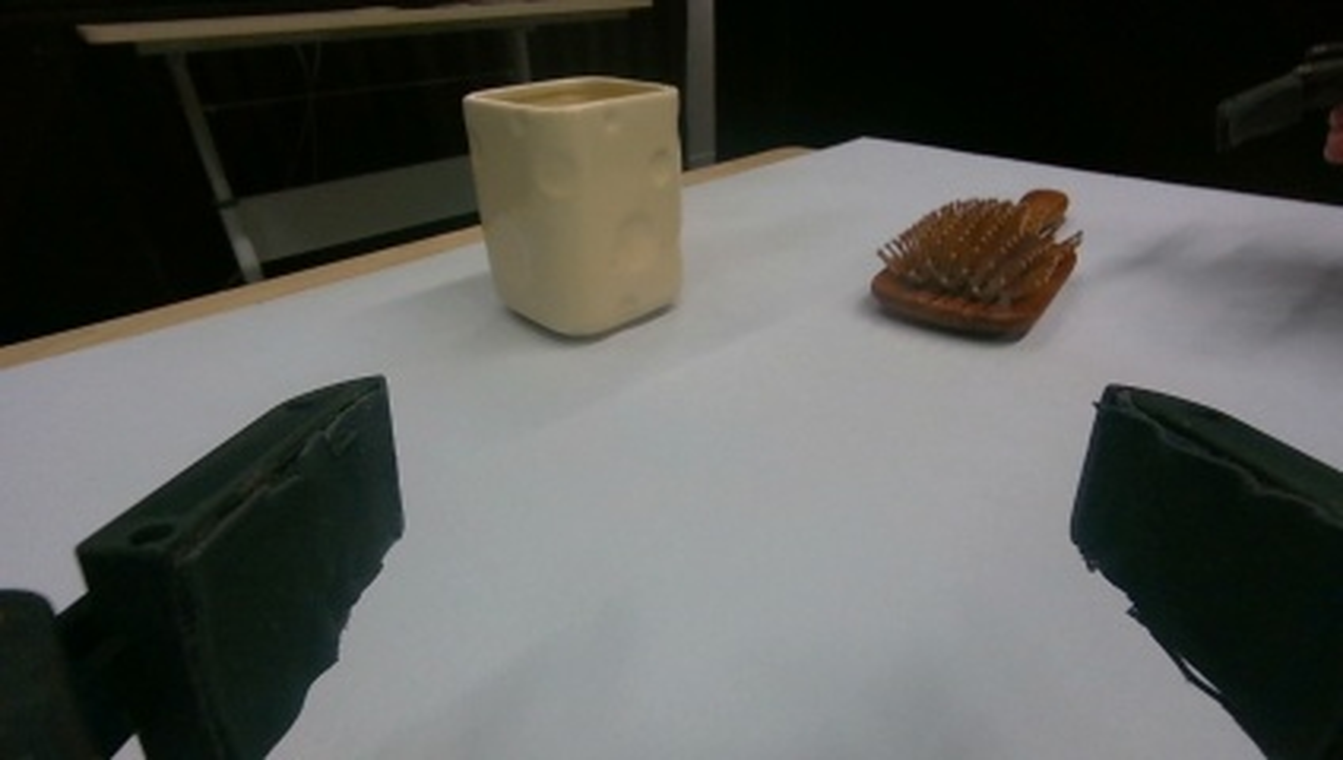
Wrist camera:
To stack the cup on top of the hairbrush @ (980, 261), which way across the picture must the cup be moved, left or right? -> right
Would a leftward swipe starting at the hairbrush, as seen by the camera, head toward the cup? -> yes
